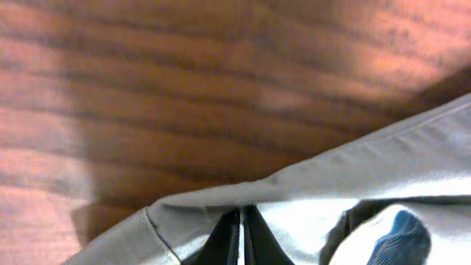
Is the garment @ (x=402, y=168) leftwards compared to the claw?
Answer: no
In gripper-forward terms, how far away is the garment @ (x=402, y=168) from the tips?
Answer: approx. 7 millimetres
